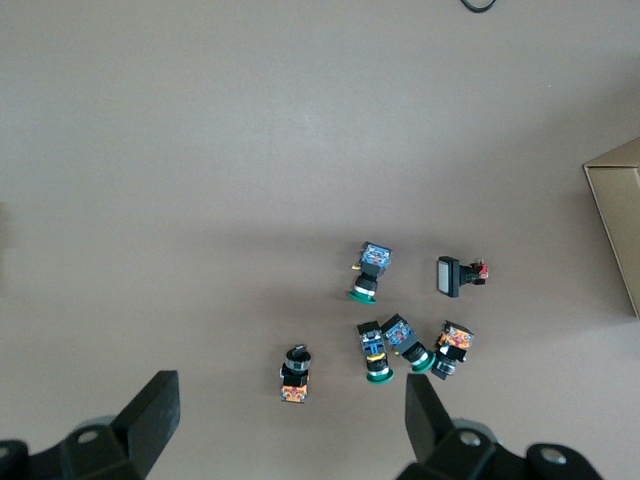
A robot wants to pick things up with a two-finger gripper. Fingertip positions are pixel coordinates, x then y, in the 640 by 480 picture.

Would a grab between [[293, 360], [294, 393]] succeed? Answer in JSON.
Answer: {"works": false, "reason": "too_narrow"}

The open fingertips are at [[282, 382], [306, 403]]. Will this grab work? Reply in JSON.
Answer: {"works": false, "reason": "finger_hits_object"}

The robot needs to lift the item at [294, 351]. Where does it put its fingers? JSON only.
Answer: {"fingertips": [[274, 368], [315, 373]]}

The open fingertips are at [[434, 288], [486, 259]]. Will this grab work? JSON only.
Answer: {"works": true}

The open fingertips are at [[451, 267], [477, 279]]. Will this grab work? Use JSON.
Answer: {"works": false, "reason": "too_narrow"}

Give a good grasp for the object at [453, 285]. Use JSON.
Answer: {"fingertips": [[461, 256], [462, 288]]}

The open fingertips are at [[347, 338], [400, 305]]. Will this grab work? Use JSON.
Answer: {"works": false, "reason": "off_balance"}

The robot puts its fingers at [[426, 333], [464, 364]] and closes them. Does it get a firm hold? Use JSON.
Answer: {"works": true}

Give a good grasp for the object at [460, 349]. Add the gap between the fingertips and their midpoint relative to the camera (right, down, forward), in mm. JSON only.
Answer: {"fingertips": [[416, 364], [417, 316]], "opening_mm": 72, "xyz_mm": [132, 139, 541]}

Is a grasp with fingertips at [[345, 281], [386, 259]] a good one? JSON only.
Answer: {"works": false, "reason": "finger_hits_object"}

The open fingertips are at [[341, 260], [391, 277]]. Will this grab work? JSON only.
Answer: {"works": true}

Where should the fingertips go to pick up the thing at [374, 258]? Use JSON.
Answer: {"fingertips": [[344, 264], [388, 276]]}

